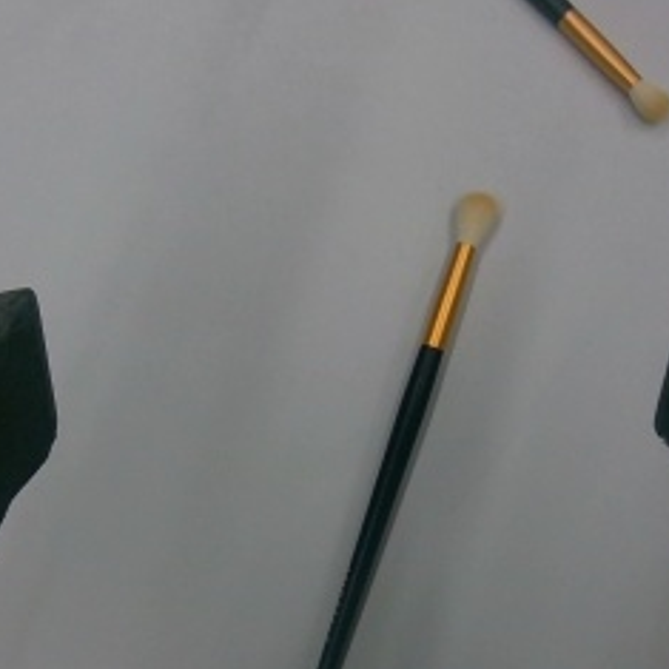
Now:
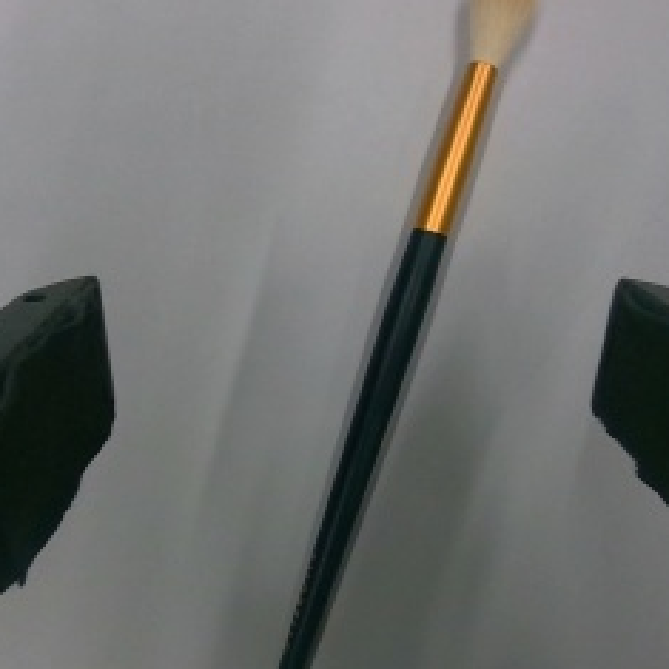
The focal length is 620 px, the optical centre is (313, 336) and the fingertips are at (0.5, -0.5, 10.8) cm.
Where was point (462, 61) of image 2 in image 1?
[452, 241]
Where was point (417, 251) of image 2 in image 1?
[422, 359]
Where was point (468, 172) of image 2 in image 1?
[457, 309]
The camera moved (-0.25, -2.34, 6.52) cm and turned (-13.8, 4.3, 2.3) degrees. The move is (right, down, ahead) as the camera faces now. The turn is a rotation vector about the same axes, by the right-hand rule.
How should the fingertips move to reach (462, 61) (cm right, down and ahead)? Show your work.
Match in image 1: (452, 241)
Lens distortion: small
Without the rotation = (452, 241) rotated by (13.8, -4.3, -2.3) degrees = (404, 77)
Shift in x = 404 - 462 = -58 px
Pixels from centre = 404 - 313 = 91 px
Depth = (focal length * move right - pixels from centre * move ahead) / shift = (620 * (-0.25) - 91 * 6.52) / (-58) = (-155 - 593.32) / (-58) = -748.32 / (-58) = 12.9 cm
Right of the camera = (x - centre x) * depth / focal length = (462 - 313) * 12.9 / 620 = 3.1 cm
Down from the camera = (y - centre y) * depth / focal length = (61 - 336) * 12.9 / 620 = -5.7 cm
From the fingertips = (right, down, depth) - fingertips = (3.1, -5.7, 12.9) - (0.5, -0.5, 10.8) = (2.6, -5.2, 2.1) cm
Between the fingers? no
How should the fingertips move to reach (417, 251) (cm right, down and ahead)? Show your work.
Match in image 1: (422, 359)
Lens distortion: small
Without the rotation = (422, 359) rotated by (13.8, -4.3, -2.3) degrees = (374, 205)
Shift in y = 205 - 251 = -46 px
Pixels from centre = 205 - 336 = -131 px
Depth = (focal length * move down - pixels from centre * move ahead) / shift = (620 * (-2.34) - (-131) * 6.52) / (-46) = (-1450.8 - (-854.12)) / (-46) = -596.68 / (-46) = 13.0 cm
Right of the camera = (x - centre x) * depth / focal length = (417 - 313) * 13.0 / 620 = 2.2 cm
Down from the camera = (y - centre y) * depth / focal length = (251 - 336) * 13.0 / 620 = -1.8 cm
From the fingertips = (right, down, depth) - fingertips = (2.2, -1.8, 13.0) - (0.5, -0.5, 10.8) = (1.7, -1.3, 2.2) cm
Between the fingers? no
